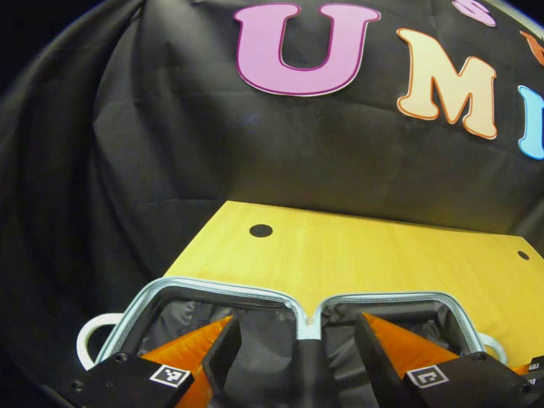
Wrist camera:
Estimate the distance between the camera and the suitcase near (215, 288).
A. 28.3 centimetres
B. 40.4 centimetres
Answer: A
Give me the range from the camera to point (341, 277).
A. 25.7 centimetres
B. 39.0 centimetres
Answer: B
Which would the camera see as farther away: point (418, 323) or point (472, 232)?
A. point (418, 323)
B. point (472, 232)
Answer: B
